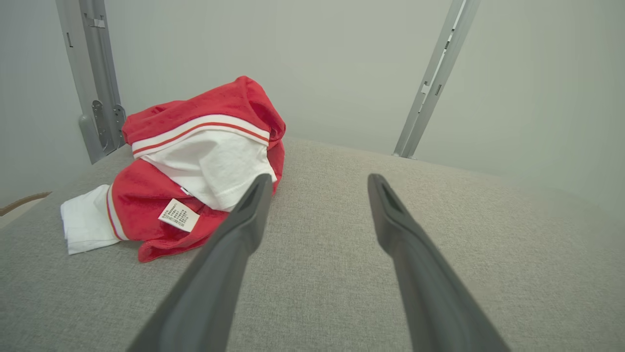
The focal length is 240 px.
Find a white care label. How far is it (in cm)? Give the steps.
Location: (178, 215)
Edges: (165, 208), (193, 225)
Apparent span = sqrt((193 - 165)**2 + (225 - 208)**2) = 33 px
Actual span ~ 3.0 cm
Depth = focal length * actual span / apparent span = 240 * 3.0 / 33 = 21.8 cm
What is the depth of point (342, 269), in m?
0.25
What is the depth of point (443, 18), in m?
0.66
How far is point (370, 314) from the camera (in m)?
0.22
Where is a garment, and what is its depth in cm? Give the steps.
Location: (205, 140)
Edges: (61, 215), (280, 141)
Apparent span = sqrt((280 - 61)**2 + (215 - 141)**2) = 231 px
Actual span ~ 24.0 cm
Depth = focal length * actual span / apparent span = 240 * 24.0 / 231 = 24.9 cm
